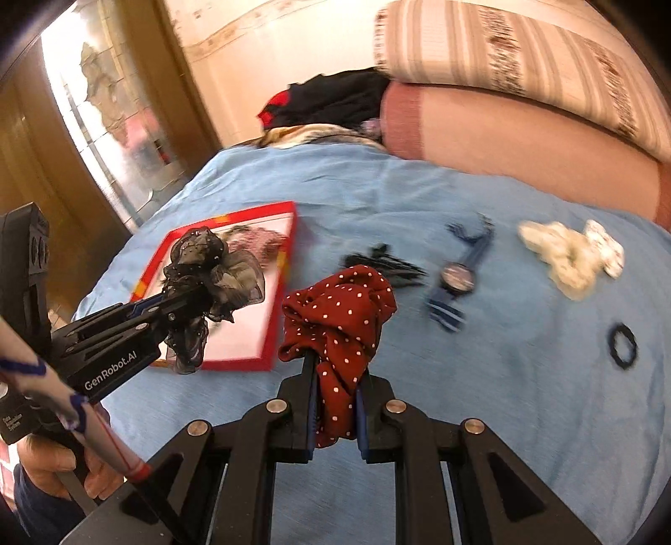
[request] I want to know how far the point at [417, 370] is from the camera. Round it. Say it as you would aloud.
[reply] Eight inches.
[request] Is the point at [154, 407] more remote from the camera than the point at [267, 111]? Reply YES or NO.
[reply] NO.
[request] Which is farther away in this picture, the point at [293, 499] or the point at [271, 356]?
[reply] The point at [271, 356].
[request] How far does the point at [189, 368] lie from the point of view of this shot? Round it. Say it as you would aloud.
[reply] Six inches.
[request] Estimate the distance between the camera and the point at [138, 145]. Round it. Say it as you would aloud.
[reply] Twenty-seven inches.
